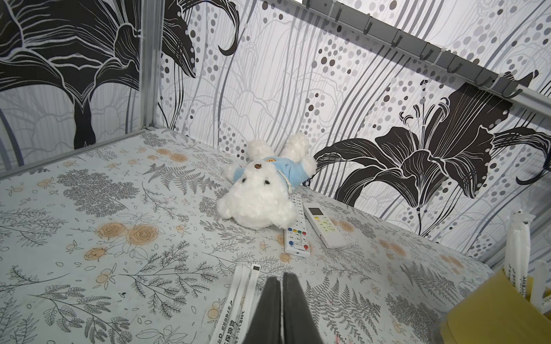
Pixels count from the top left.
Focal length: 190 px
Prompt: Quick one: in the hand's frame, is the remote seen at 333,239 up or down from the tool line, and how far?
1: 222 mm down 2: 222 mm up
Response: 1: 222 mm down

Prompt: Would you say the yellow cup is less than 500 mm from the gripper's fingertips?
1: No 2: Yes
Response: 2: Yes

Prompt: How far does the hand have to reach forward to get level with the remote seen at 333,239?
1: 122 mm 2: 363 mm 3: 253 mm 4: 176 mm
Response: 3: 253 mm

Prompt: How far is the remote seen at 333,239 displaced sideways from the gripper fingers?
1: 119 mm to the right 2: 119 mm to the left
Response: 1: 119 mm to the right

